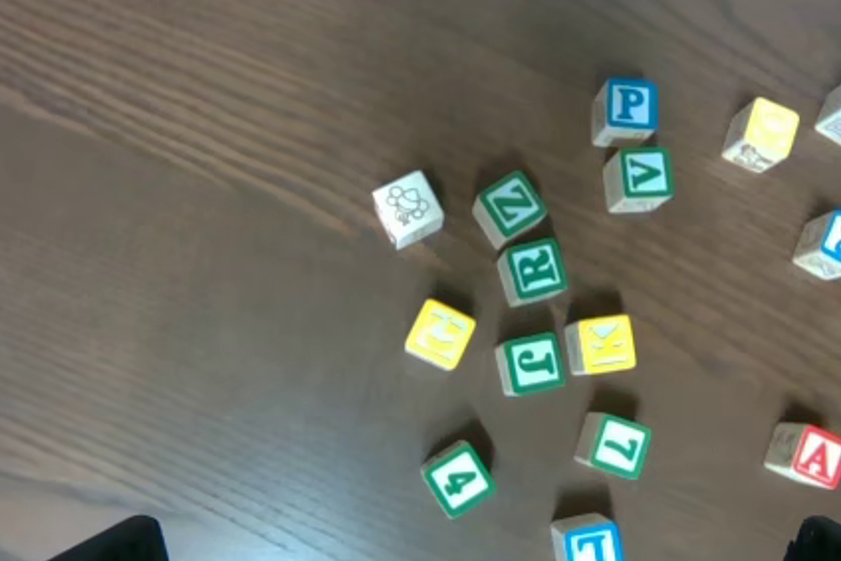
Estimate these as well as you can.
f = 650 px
Please say whether the red-edged block at x=806, y=458 appears left or right of the yellow cube at x=443, y=328 in the photo. Right
Direction in the image for moving the red-edged block at x=806, y=458 to the yellow cube at x=443, y=328? Answer up or down. Up
I'm curious, is the yellow cube at x=443, y=328 wider than 3 inches? No
